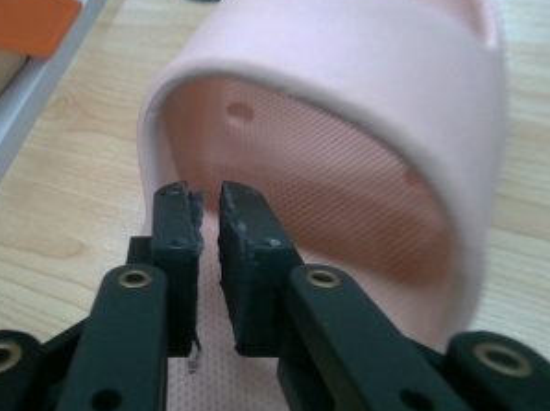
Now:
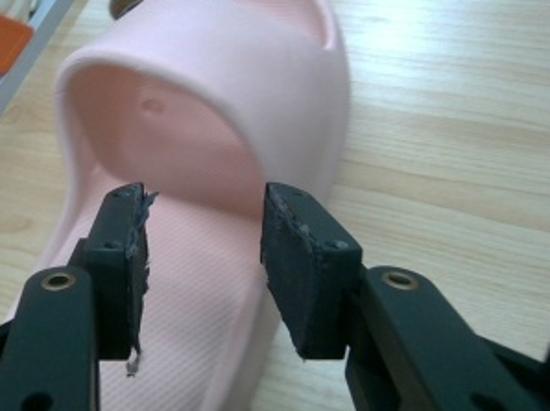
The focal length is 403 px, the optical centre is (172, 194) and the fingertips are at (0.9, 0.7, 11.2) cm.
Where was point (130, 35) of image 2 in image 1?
[253, 37]
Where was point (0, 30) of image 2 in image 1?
[45, 5]
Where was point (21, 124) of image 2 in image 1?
[68, 121]
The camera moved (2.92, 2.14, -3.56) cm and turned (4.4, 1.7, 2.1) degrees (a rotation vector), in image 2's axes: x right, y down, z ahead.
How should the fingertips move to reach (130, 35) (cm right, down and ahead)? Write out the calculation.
Same point in image 1: (253, 37)
Lens distortion: small
With the camera's turn undone = (253, 37) rotated by (-4.4, -1.7, -2.1) degrees = (234, 70)
Shift in x = 234 - 130 = 104 px
Pixels from centre = 234 - 172 = 62 px
Depth = (focal length * move right - pixels from centre * move ahead) / shift = (403 * 2.92 - 62 * (-3.56)) / 104 = (1176.76 - (-220.72)) / 104 = 1397.48 / 104 = 13.4 cm
Right of the camera = (x - centre x) * depth / focal length = (130 - 172) * 13.4 / 403 = -1.4 cm
Down from the camera = (y - centre y) * depth / focal length = (35 - 194) * 13.4 / 403 = -5.3 cm
From the fingertips = (right, down, depth) - fingertips = (-1.4, -5.3, 13.4) - (0.9, 0.7, 11.2) = (-2.3, -6.0, 2.2) cm
Between the fingers? no
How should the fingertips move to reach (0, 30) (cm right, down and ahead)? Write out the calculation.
Same point in image 1: (45, 5)
Lens distortion: small
With the camera's turn undone = (45, 5) rotated by (-4.4, -1.7, -2.1) degrees = (30, 45)
Shift in x = 30 - 0 = 30 px
Pixels from centre = 30 - 172 = -142 px
Depth = (focal length * move right - pixels from centre * move ahead) / shift = (403 * 2.92 - (-142) * (-3.56)) / 30 = (1176.76 - 505.52) / 30 = 671.24 / 30 = 22.4 cm
Right of the camera ~ -9.7 cm
Down from the camera ~ -9.3 cm
From the fingertips = (right, down, depth) - fingertips = (-9.7, -9.3, 22.4) - (0.9, 0.7, 11.2) = (-10.6, -10.0, 11.2) cm
Between the fingers? no
